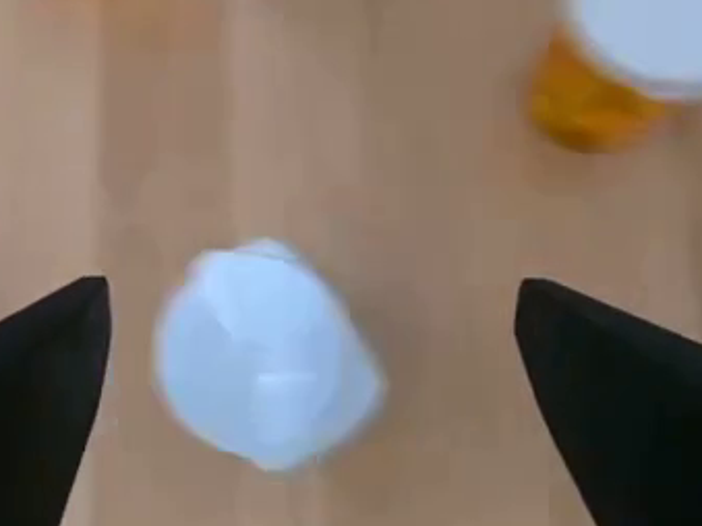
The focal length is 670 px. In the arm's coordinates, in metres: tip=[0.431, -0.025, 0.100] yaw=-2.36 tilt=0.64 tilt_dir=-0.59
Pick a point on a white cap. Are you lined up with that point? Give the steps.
White cap: pixel (266, 355)
Where the gripper would land, going straight down: (324, 329)
Gap right in the image ≈ -0.011 m
Gap up in the image ≈ -0.005 m
Image right, in the arm's axes = (cos(yaw), sin(yaw)) = (cos(-2.36), sin(-2.36)) = (-0.710, -0.704)
Image up, in the arm's axes = (-sin(yaw), cos(yaw)) = (0.704, -0.710)
Move = gap right * image right + gap up * image up = -0.011 * (-0.710, -0.704) + (-0.005) * (0.704, -0.710) = (0.004, 0.011) m
New position = tip + move = (0.431, -0.025) + (0.004, 0.011) = (0.435, -0.014) m
Distance to move = sqrt(0.004^2 + 0.011^2) = 0.012 m
Lined up (within 0.02 m)? 0.012 < 0.02, so yes
